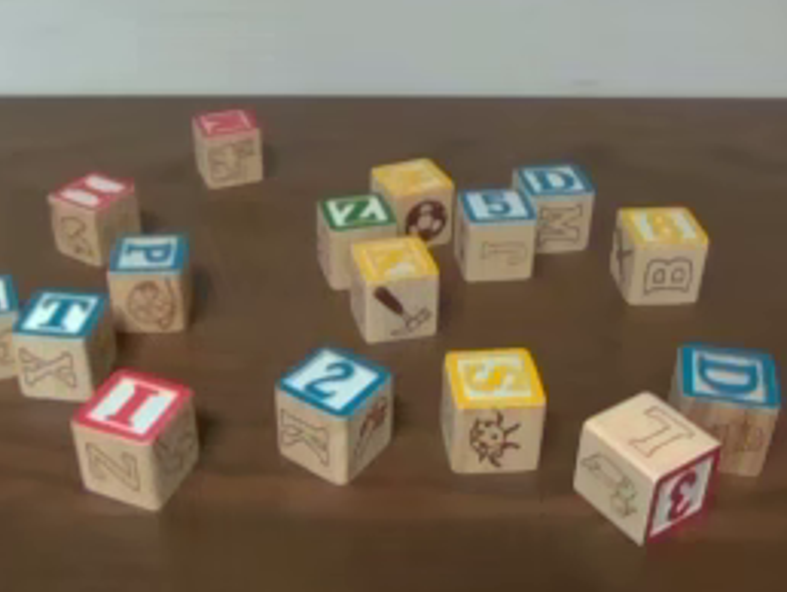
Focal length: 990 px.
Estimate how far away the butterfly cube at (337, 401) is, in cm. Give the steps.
Real size ~ 4.1 cm
Edges: (310, 470), (356, 357)
Size in the image = sqrt((356 - 310)**2 + (470 - 357)**2) = 122 px
Depth = focal length * real size / size in the image = 990 * 4.1 / 122 = 33.3 cm
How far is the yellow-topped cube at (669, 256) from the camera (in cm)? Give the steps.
Real size ~ 3.7 cm
Edges: (611, 256), (706, 256)
Size in the image = 706 - 611 = 95 px
Depth = focal length * real size / size in the image = 990 * 3.7 / 95 = 38.6 cm
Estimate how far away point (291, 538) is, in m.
0.315
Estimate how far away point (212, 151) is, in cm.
50.7
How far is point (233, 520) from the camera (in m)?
0.323
